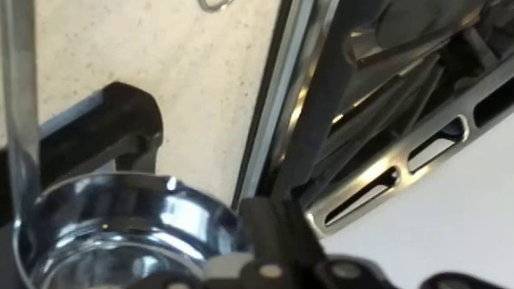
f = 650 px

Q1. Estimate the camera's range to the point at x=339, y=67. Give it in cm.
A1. approximately 36.9 centimeters

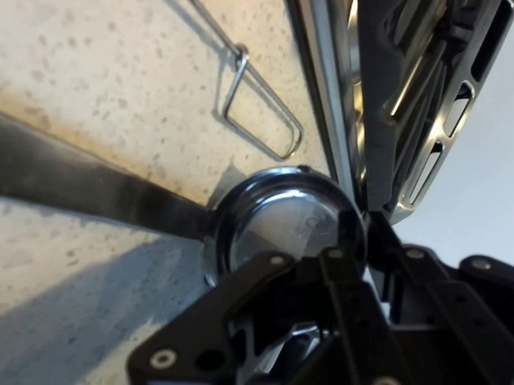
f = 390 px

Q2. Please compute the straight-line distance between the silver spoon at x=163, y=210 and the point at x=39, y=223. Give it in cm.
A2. approximately 4.5 centimeters

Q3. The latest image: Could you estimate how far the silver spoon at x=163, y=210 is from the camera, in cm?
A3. approximately 14.1 centimeters

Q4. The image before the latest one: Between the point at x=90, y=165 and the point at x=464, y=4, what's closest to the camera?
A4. the point at x=90, y=165

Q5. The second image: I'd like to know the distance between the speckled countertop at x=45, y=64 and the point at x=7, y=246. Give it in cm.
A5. approximately 4.3 centimeters

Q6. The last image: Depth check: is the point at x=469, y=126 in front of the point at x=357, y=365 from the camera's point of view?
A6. no

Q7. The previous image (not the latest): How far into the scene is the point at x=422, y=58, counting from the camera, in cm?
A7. approximately 48.7 centimeters

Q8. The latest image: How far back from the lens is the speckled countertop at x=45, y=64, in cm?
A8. approximately 8.7 centimeters

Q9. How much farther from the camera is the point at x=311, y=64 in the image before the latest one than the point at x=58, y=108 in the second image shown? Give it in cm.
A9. 28.3 centimeters

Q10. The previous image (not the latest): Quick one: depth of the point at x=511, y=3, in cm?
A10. approximately 54.7 centimeters

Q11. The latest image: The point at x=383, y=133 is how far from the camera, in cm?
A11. approximately 24.3 centimeters

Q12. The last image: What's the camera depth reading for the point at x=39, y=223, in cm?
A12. approximately 10.1 centimeters

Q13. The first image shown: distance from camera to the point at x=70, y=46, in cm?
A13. approximately 24.8 centimeters

